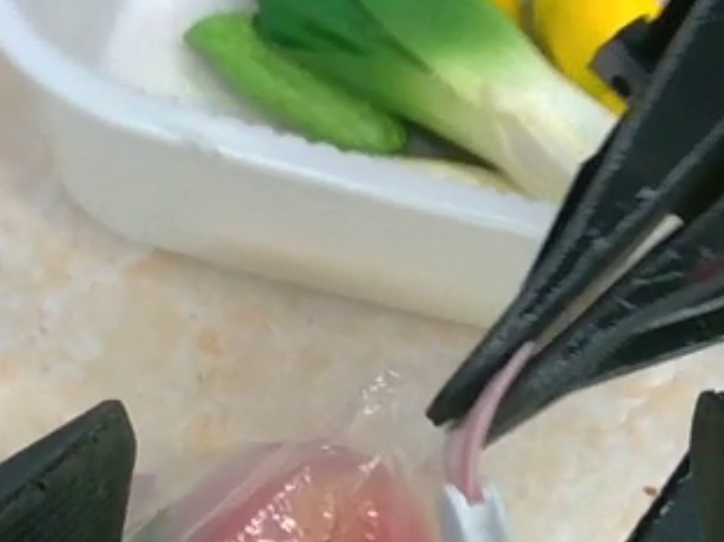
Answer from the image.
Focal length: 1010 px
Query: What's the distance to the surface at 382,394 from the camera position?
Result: 48.0 centimeters
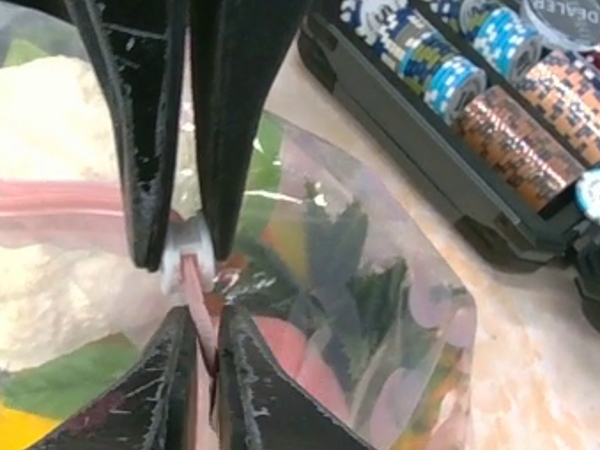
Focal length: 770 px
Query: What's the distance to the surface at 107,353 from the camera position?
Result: 19.8 centimeters
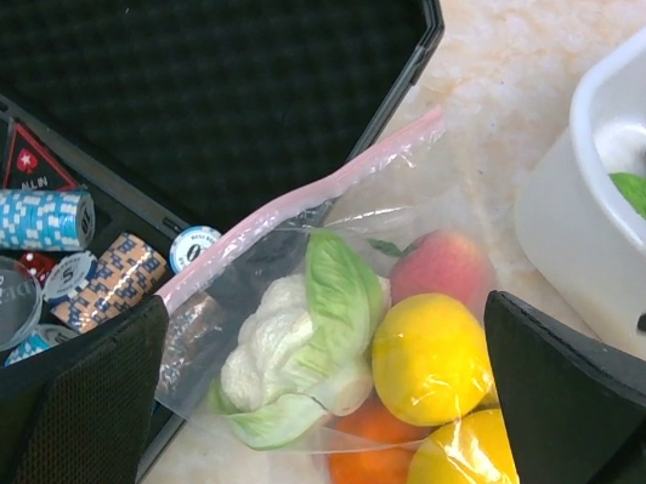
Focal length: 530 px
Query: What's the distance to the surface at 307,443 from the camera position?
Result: 29.0 centimeters
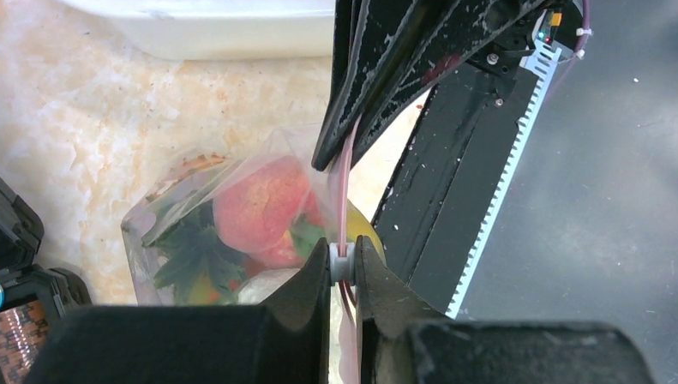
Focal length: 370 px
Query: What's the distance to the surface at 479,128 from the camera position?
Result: 43.9 centimeters
